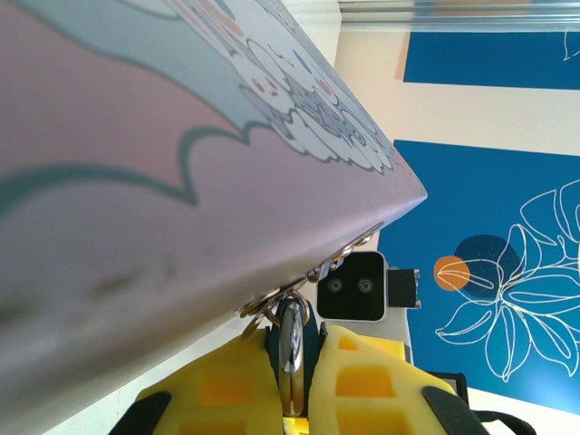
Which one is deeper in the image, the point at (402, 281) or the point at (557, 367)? The point at (557, 367).
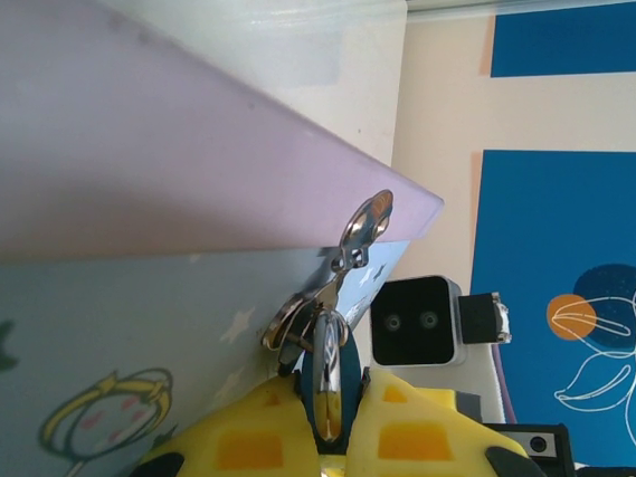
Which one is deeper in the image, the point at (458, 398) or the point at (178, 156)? The point at (458, 398).
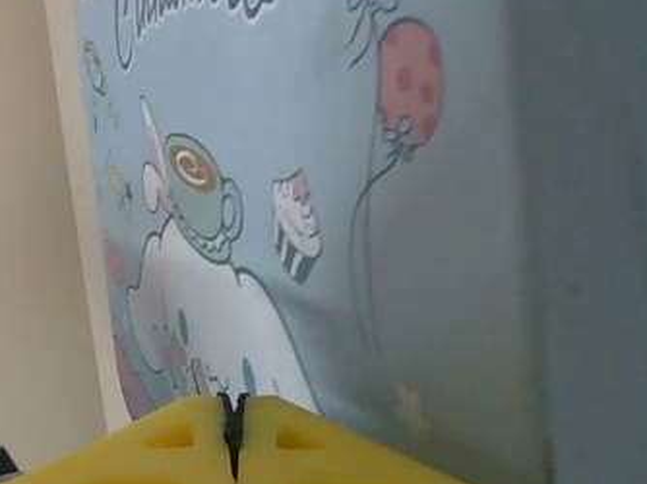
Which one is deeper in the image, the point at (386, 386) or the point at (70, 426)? The point at (70, 426).
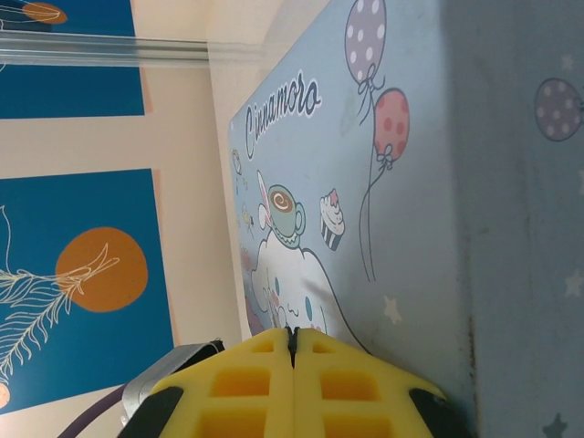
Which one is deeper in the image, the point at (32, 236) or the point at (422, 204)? The point at (32, 236).
